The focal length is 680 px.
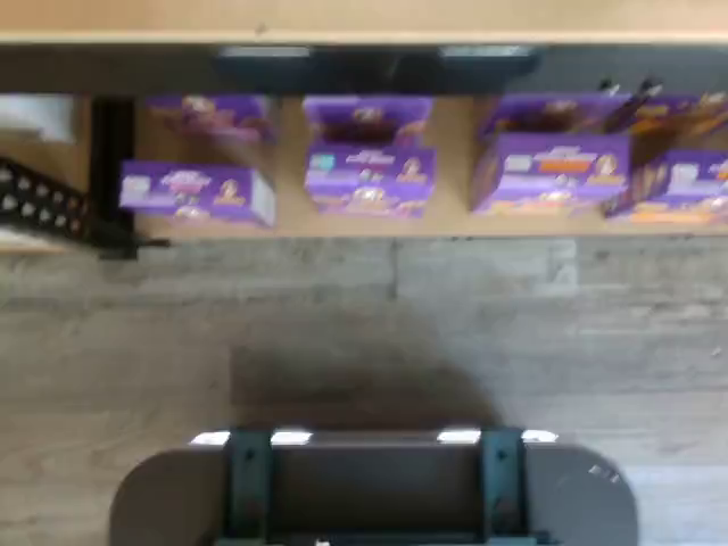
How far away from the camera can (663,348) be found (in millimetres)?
1003

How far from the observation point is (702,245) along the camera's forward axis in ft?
3.304

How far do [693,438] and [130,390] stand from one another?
81.9 cm

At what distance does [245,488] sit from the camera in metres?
0.638

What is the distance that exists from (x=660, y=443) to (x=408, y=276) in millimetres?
434

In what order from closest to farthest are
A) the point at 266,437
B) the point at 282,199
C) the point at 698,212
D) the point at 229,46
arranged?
1. the point at 229,46
2. the point at 266,437
3. the point at 698,212
4. the point at 282,199

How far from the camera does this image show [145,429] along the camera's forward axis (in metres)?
1.002

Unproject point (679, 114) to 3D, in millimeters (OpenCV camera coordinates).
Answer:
(378, -211, 854)

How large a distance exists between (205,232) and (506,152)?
0.436 m

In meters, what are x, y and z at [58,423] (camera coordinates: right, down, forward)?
(-0.457, 0.200, 1.003)

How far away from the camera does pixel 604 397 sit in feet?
3.285

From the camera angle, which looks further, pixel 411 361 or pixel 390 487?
pixel 411 361

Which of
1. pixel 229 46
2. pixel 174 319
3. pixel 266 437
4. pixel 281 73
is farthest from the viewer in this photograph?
pixel 174 319

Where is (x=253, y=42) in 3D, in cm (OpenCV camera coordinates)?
(-5.1, -10.3, 29.3)

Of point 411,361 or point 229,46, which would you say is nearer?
point 229,46

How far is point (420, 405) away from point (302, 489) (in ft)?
1.202

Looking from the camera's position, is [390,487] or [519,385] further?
[519,385]

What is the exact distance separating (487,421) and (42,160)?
0.713 meters

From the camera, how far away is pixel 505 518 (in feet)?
2.095

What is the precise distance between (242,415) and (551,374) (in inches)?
17.88

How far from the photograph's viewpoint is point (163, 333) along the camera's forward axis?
1.007 metres

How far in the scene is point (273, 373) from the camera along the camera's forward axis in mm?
1004

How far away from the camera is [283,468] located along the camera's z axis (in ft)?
2.181
